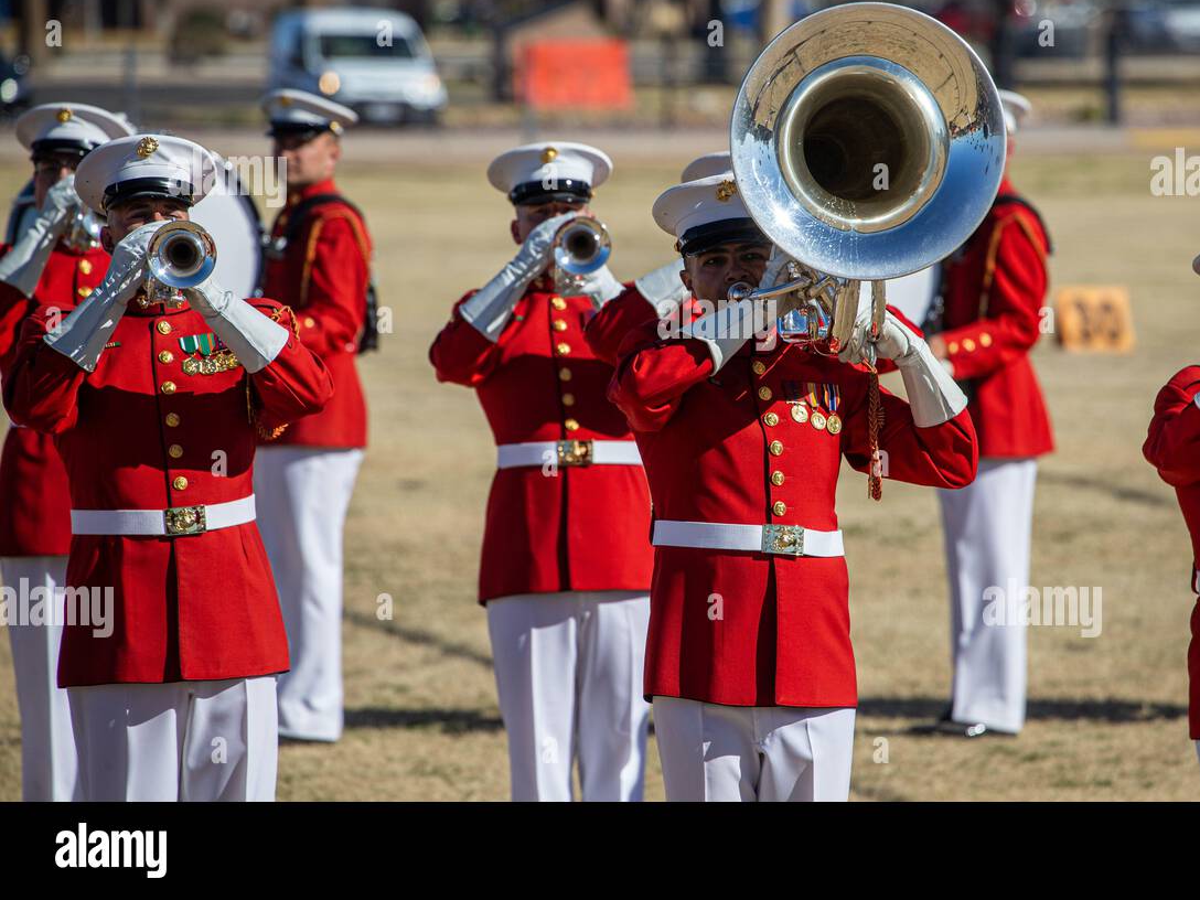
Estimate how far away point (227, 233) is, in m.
11.609
